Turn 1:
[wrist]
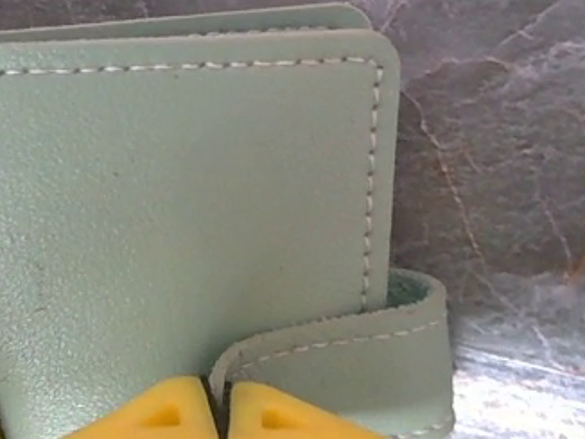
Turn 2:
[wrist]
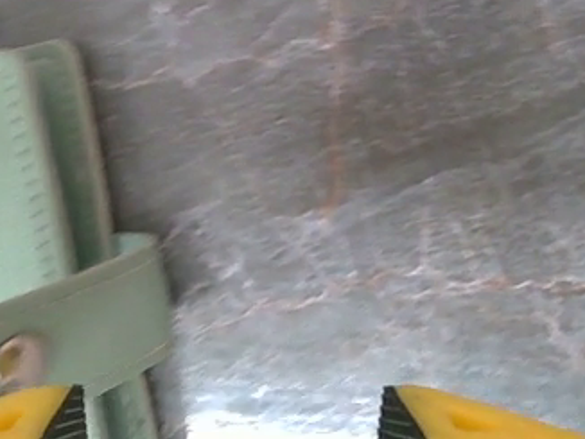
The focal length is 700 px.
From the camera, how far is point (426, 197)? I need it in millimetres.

136 mm.

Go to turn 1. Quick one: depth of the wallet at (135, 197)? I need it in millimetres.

88 mm.

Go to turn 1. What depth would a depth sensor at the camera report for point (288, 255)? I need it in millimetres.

93 mm.

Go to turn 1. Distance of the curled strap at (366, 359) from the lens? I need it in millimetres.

98 mm.

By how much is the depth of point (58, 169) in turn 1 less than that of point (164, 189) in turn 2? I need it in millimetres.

58 mm.

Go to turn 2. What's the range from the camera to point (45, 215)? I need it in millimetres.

130 mm.

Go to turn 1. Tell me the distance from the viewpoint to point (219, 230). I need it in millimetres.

90 mm.

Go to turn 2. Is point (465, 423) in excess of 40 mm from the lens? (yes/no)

Yes.

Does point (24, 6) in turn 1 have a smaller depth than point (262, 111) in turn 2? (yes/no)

Yes.

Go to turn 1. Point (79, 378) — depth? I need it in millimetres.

96 mm.

